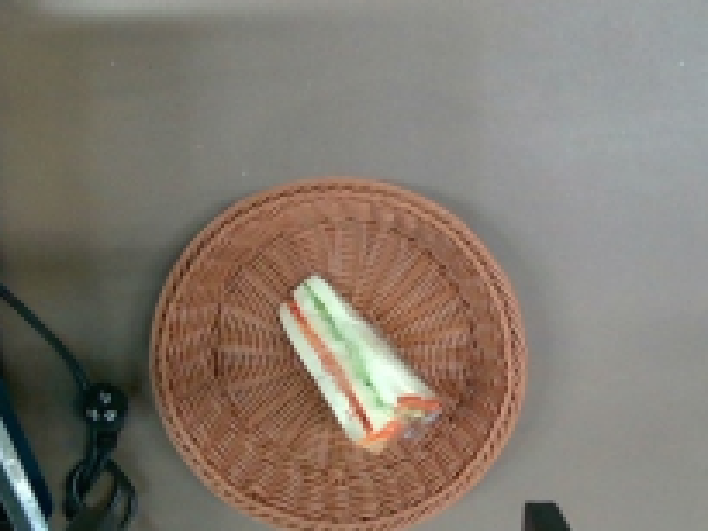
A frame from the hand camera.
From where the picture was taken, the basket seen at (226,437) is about 59.9 centimetres away.
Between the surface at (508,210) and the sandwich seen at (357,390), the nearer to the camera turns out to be the sandwich seen at (357,390).
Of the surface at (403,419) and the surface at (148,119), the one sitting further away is the surface at (148,119).
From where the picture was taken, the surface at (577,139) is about 56.7 centimetres away.
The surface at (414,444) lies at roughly 60.3 centimetres from the camera.
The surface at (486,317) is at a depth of 55.9 centimetres.
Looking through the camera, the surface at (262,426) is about 61.1 centimetres away.
